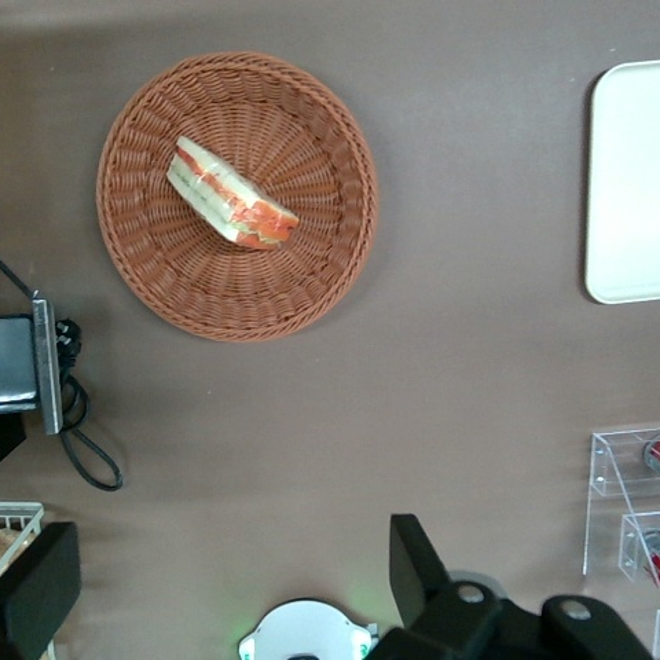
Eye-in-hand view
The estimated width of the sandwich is 5.3 cm.
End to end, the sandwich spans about 14.1 cm.
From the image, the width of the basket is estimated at 28.8 cm.
